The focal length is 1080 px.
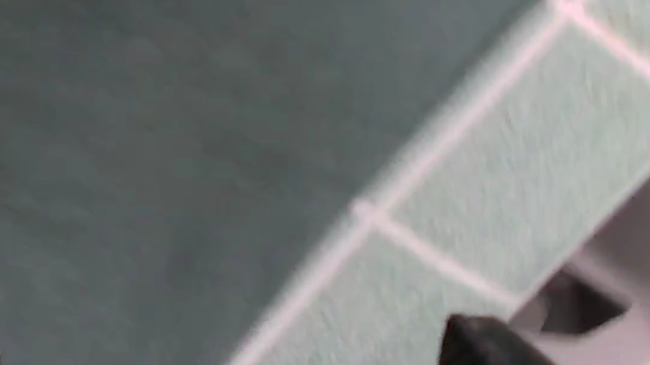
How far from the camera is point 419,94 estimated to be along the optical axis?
17.5cm

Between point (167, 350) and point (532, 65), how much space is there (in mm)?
76

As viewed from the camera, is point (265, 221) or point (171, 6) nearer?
point (171, 6)

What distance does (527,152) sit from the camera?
185mm

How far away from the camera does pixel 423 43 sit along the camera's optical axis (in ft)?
0.56

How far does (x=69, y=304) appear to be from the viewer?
0.563 ft

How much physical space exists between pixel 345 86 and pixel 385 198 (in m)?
0.02

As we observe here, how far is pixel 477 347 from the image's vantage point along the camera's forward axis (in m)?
0.11

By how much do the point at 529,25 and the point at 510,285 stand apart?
1.90 inches

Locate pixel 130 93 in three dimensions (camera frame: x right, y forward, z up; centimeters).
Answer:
(-2.9, 15.9, 1.3)

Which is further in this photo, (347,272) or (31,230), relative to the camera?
(347,272)

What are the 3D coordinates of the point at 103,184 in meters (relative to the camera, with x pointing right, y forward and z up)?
(-0.034, 0.164, 0.000)

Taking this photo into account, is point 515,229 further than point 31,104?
Yes

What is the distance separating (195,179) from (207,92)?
0.01 metres

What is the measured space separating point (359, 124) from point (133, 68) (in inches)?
1.51

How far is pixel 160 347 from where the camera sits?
0.18m

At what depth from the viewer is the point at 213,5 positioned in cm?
15.8

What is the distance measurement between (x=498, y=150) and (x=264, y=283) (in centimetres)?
4.5

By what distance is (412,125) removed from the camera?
177 mm

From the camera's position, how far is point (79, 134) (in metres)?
0.16

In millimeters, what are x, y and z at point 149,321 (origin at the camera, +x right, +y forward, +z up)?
(-29, 177, -23)
